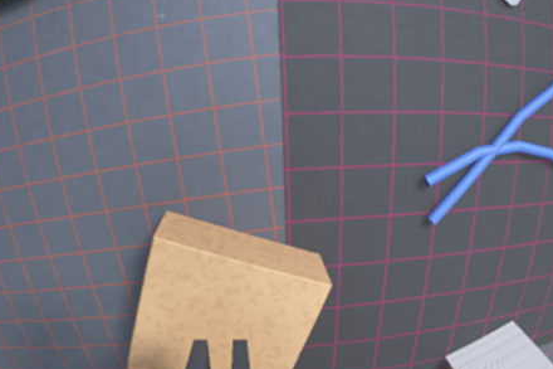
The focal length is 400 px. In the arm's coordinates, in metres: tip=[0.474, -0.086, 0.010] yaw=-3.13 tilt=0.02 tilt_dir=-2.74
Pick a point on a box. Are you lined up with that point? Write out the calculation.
Box: at (225, 304)
Going straight down, the gripper lands at: (227, 274)
Error right in the image ≈ -0.001 m
Error up in the image ≈ -0.016 m
Image right, in the arm's axes = (cos(yaw), sin(yaw)) = (cos(-3.13), sin(-3.13)) = (-1.000, -0.012)
Image up, in the arm's axes = (-sin(yaw), cos(yaw)) = (0.012, -1.000)
Move = error right × image right + error up × image up = -0.001 × (-1.000, -0.012) + (-0.016) × (0.012, -1.000) = (0.001, 0.016) m
Goal = tip + move = (0.474, -0.086) + (0.001, 0.016) = (0.475, -0.070) m
Distance to move = √(0.001² + 0.016²) = 0.016 m
Lined up (within 0.02 m)? 0.016 < 0.02, so yes
